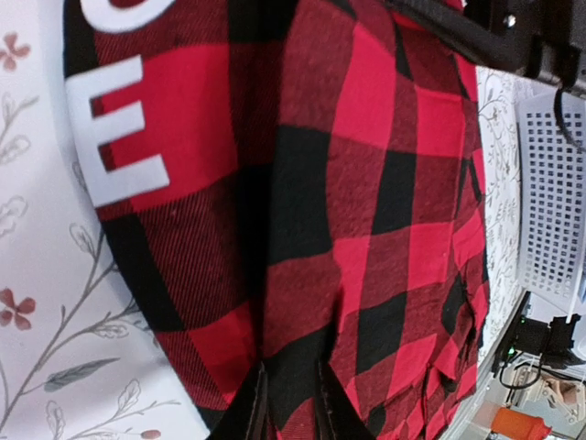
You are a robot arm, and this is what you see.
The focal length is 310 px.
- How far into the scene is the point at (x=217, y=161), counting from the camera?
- About 8 centimeters.
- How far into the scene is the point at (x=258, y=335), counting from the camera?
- About 10 centimeters.
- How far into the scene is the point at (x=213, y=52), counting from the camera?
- About 8 centimeters.
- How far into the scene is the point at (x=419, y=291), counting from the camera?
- About 17 centimeters.
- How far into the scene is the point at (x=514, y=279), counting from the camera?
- About 39 centimeters.
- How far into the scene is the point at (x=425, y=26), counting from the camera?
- About 13 centimeters.
